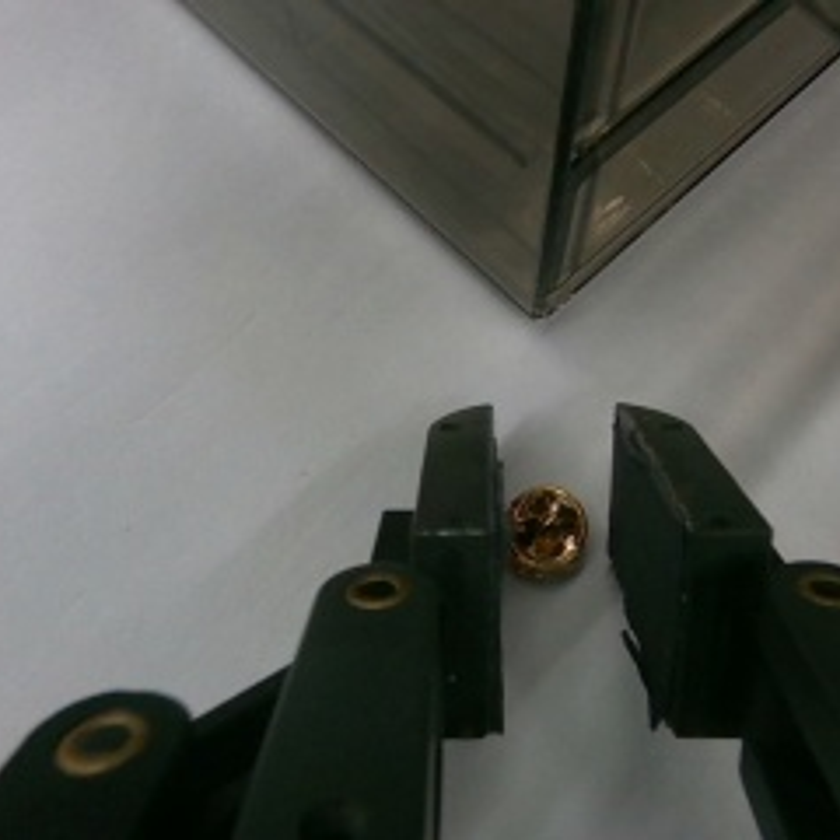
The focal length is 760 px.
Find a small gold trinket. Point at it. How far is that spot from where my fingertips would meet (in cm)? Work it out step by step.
Where the fingertips would meet: at (558, 471), depth ≈ 11.4 cm
Small gold trinket: at (547, 516), depth ≈ 10.7 cm
Ahead = object depth - fingertip depth = 10.7 - 11.4 = -0.7 cm
Right of the fingertips ≈ -0.2 cm
Down from the fingertips ≈ 0.6 cm
Distance = √(ahead² + right² + down²) = √((-0.7)² + (-0.2)² + 0.6²) = 0.9 cm
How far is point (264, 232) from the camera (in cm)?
12.9
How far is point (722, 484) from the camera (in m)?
0.077
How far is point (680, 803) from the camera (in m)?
0.102
